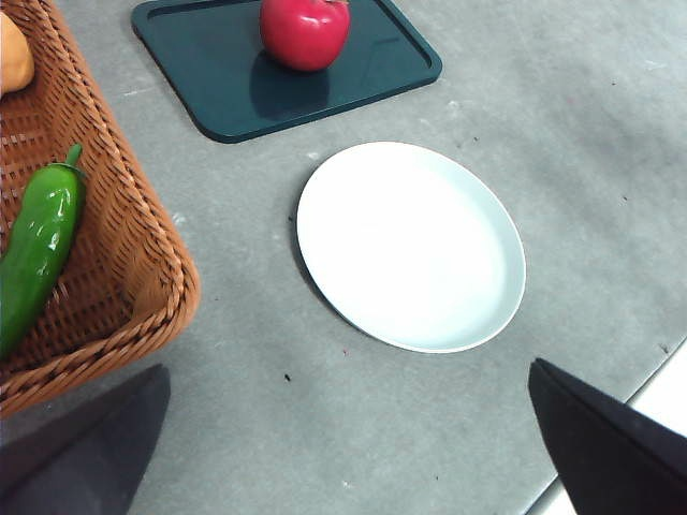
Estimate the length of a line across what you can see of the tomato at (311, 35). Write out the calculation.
Real size ≈ 7.5 cm
Edge pixels: (261, 35), (348, 35)
Size in the image = 348 - 261 = 87 px
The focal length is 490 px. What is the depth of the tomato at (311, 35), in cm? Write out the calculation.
Distance = focal length * real size / size in the image = 490 * 7.5 / 87 = 42.2 cm
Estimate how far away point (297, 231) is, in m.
0.351
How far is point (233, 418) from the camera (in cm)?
29.5
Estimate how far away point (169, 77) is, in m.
0.406
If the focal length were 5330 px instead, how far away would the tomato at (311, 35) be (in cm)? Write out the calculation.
Distance = focal length * real size / size in the image = 5330 * 7.5 / 87 = 459.5 cm
